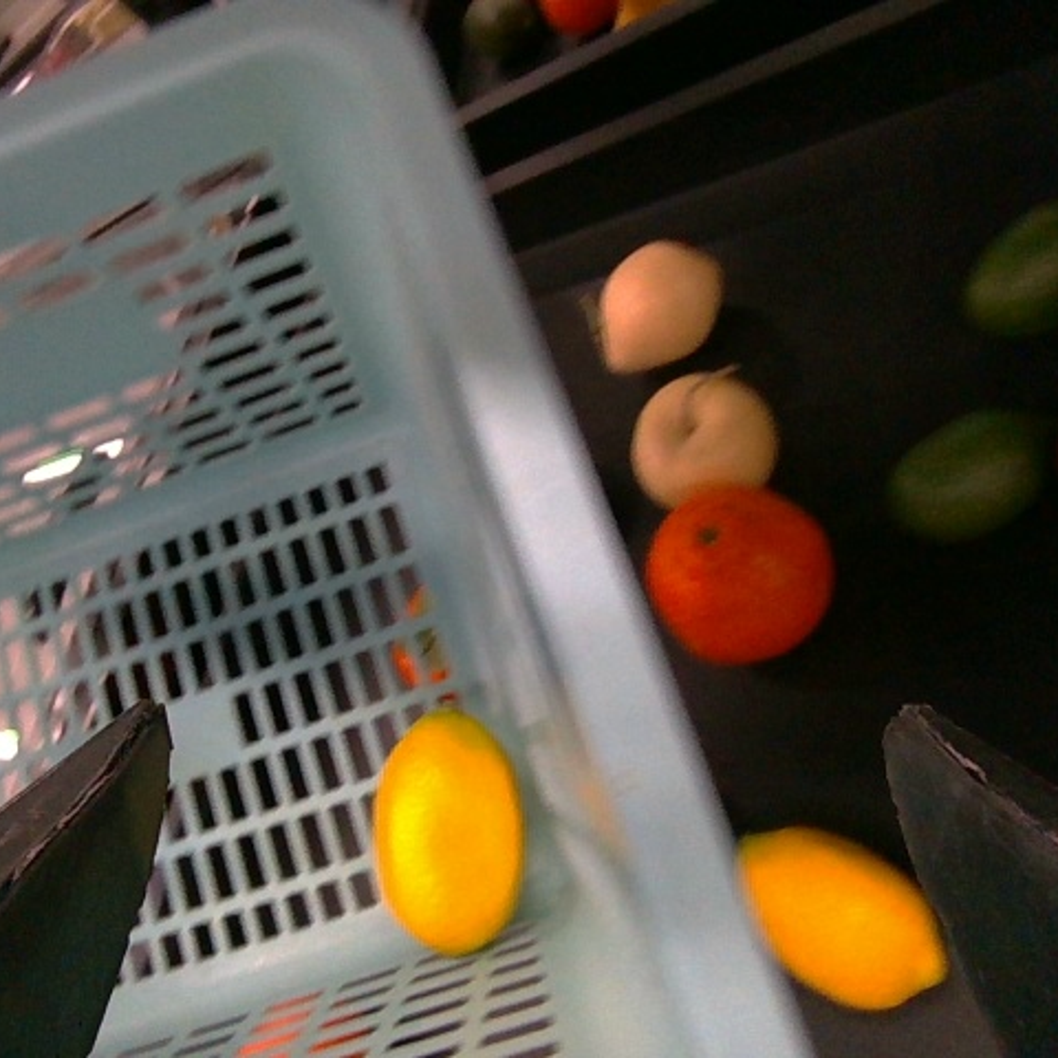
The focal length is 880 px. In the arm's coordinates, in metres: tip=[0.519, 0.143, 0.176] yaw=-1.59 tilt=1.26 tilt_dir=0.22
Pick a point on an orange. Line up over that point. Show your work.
Orange: at (735, 574)
Going straight down, the gripper lands at: (756, 892)
Gap right in the picture ≈ -0.051 m
Gap up in the picture ≈ 0.222 m
Picture right, in the arm's axes = (cos(yaw), sin(yaw)) = (cos(-1.59), sin(-1.59)) = (-0.019, -1.000)
Picture up, in the arm's axes = (-sin(yaw), cos(yaw)) = (1.000, -0.019)
Move = gap right × picture right + gap up × picture up = -0.051 × (-0.019, -1.000) + 0.222 × (1.000, -0.019) = (0.223, 0.047) m
New position = tip + move = (0.519, 0.143) + (0.223, 0.047) = (0.742, 0.190) m
Distance to move = √(0.223² + 0.047²) = 0.228 m
Lined up to begin with (within 0.02 m)? 0.228 ≥ 0.02, so no
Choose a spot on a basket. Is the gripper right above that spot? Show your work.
Basket: at (558, 574)
Going straight down, the gripper lands at: (756, 892)
Gap right in the picture ≈ -0.015 m
Gap up in the picture ≈ 0.054 m
Picture right, in the arm's axes = (cos(yaw), sin(yaw)) = (cos(-1.59), sin(-1.59)) = (-0.019, -1.000)
Picture up, in the arm's axes = (-sin(yaw), cos(yaw)) = (1.000, -0.019)
Move = gap right × picture right + gap up × picture up = -0.015 × (-0.019, -1.000) + 0.054 × (1.000, -0.019) = (0.054, 0.014) m
New position = tip + move = (0.519, 0.143) + (0.054, 0.014) = (0.573, 0.157) m
Distance to move = √(0.054² + 0.014²) = 0.056 m
Lined up (within 0.02 m)? 0.056 ≥ 0.02, so no
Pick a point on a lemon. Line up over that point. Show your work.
Lemon: at (450, 827)
Going straight down, the gripper lands at: (756, 892)
Gap right in the picture ≈ -0.134 m
Gap up in the picture ≈ 0.065 m
Picture right, in the arm's axes = (cos(yaw), sin(yaw)) = (cos(-1.59), sin(-1.59)) = (-0.019, -1.000)
Picture up, in the arm's axes = (-sin(yaw), cos(yaw)) = (1.000, -0.019)
Move = gap right × picture right + gap up × picture up = -0.134 × (-0.019, -1.000) + 0.065 × (1.000, -0.019) = (0.068, 0.133) m
New position = tip + move = (0.519, 0.143) + (0.068, 0.133) = (0.587, 0.276) m
Distance to move = √(0.068² + 0.133²) = 0.149 m
Lined up to begin with (within 0.02 m)? 0.149 ≥ 0.02, so no
